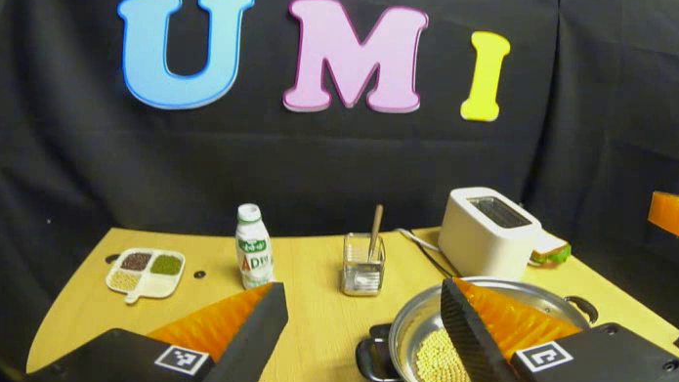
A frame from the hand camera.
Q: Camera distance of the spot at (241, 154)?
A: 28.6 in
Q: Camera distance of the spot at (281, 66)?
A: 26.0 in
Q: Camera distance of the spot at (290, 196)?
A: 31.5 in
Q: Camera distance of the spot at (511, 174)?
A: 37.0 in
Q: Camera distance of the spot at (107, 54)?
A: 20.7 in
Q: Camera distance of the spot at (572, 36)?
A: 28.5 in
